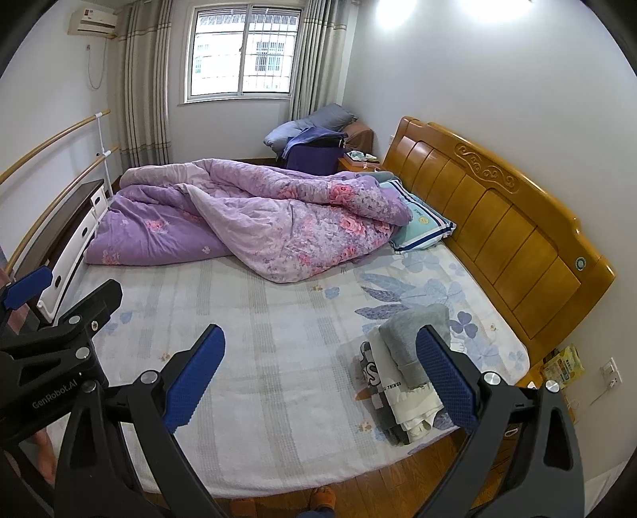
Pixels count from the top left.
**I'd like the distance from the camera to point <243, 117>. (Unit: millimetres)**
About 2652 millimetres

**At what distance from the camera does point <149, 364> appear? (Unit: millimetres)**
About 592 millimetres

**What's the range from the camera to point <352, 387>? (Unit: millimetres)**
About 667 millimetres

**Report the depth value at point <420, 232>. (Unit: millimetres)**
About 1238 millimetres

**Which of the two, point <219, 170> or point <294, 462>, is further from the camera?**
Point <219, 170>

**Can you tell how far point <444, 418> is from the camera? (Unit: millimetres)**
About 572 millimetres

